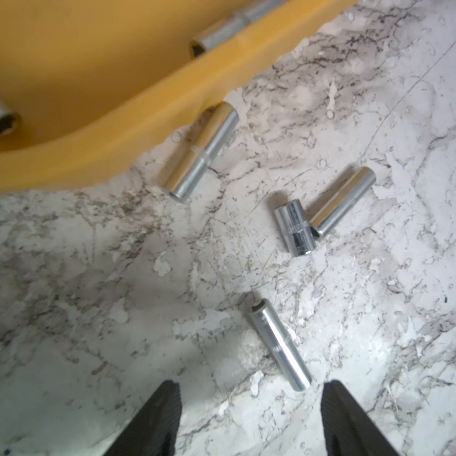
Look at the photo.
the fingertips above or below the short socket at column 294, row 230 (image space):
below
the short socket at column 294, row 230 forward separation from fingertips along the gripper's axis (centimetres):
5.5
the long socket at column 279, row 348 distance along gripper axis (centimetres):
2.9
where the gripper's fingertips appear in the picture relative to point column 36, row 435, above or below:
above
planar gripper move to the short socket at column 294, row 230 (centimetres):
right 2.4, up 3.4
